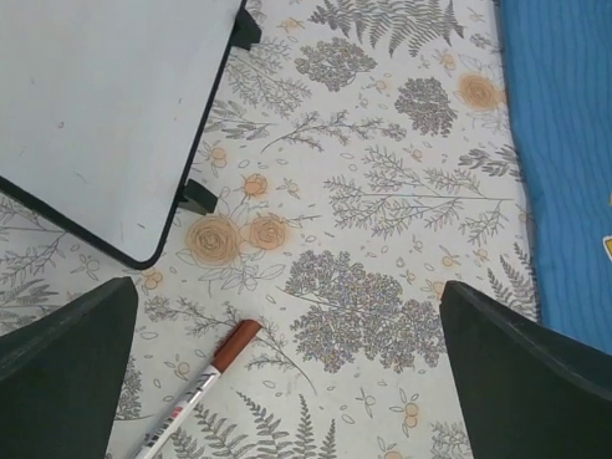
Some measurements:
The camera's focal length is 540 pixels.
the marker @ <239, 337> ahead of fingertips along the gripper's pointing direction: 3.6 in
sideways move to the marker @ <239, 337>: Left: 1.5 in
